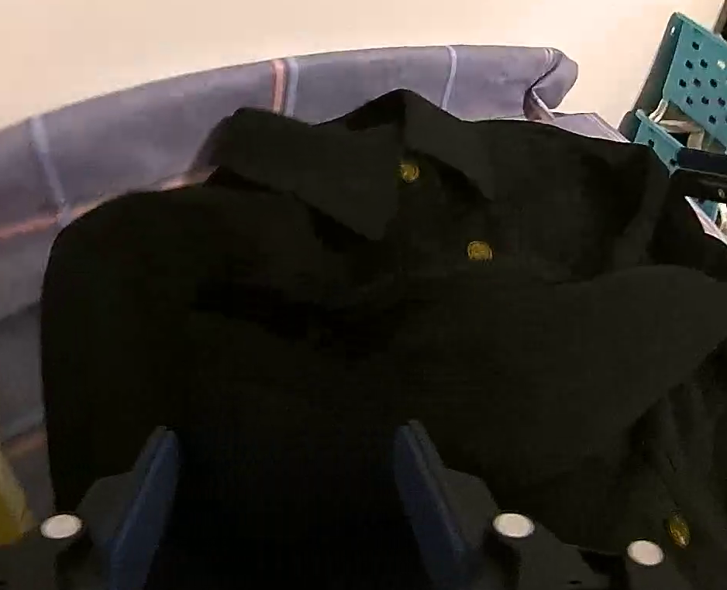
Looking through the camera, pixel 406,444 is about 11.2 cm away.
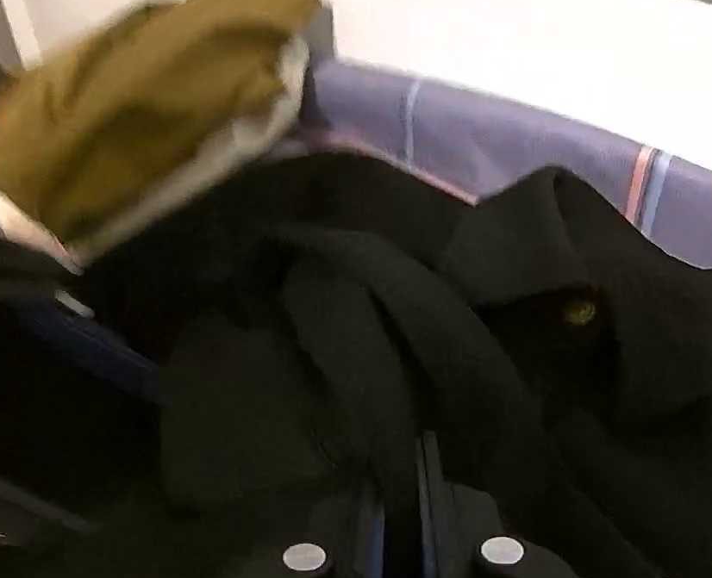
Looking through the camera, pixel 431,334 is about 15.6 cm away.
